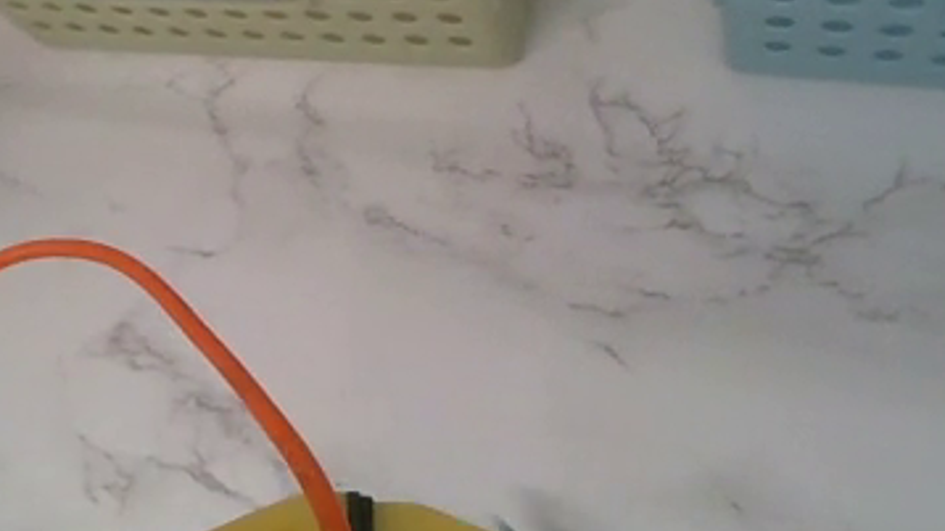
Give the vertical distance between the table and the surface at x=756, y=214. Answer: 0.0 inches
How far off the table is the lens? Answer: 12.2 inches
